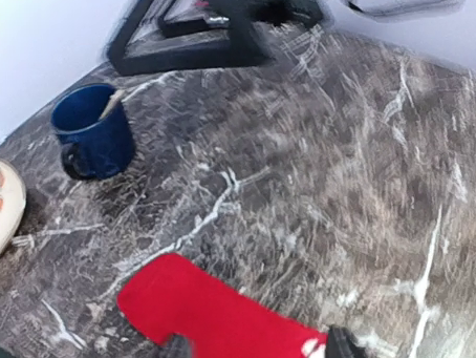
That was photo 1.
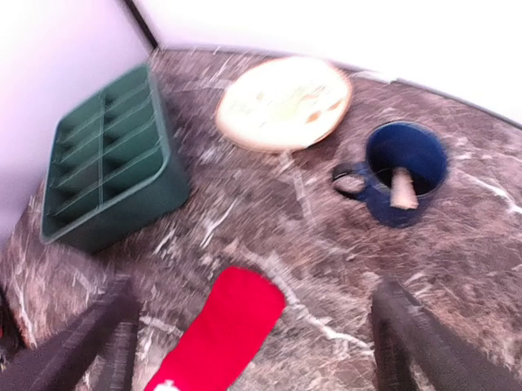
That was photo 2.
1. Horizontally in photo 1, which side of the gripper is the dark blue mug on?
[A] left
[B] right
[A]
